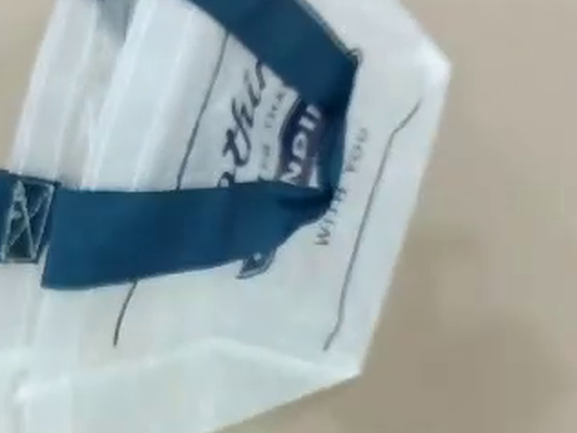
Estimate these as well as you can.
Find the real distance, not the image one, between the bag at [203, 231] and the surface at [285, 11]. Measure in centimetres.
Approximately 11 centimetres
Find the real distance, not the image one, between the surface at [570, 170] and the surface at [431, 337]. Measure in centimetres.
Approximately 16 centimetres
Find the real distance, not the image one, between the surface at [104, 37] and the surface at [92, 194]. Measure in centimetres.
Approximately 7 centimetres
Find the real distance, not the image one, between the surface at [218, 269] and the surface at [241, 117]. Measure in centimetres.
Approximately 8 centimetres
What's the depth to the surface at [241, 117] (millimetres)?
Approximately 302 millimetres
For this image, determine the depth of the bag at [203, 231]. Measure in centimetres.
Approximately 31 centimetres
